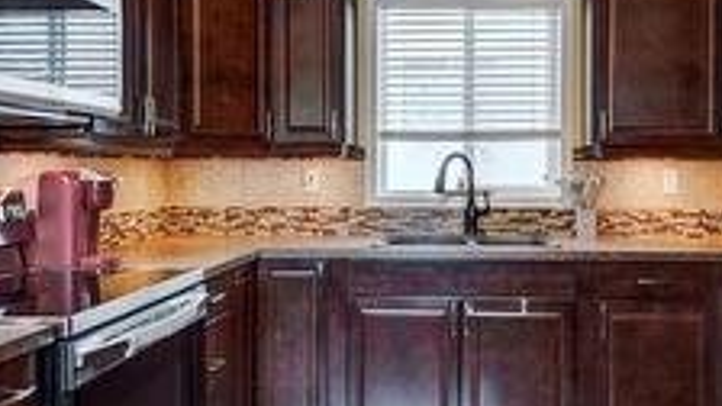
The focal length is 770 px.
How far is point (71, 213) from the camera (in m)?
2.373
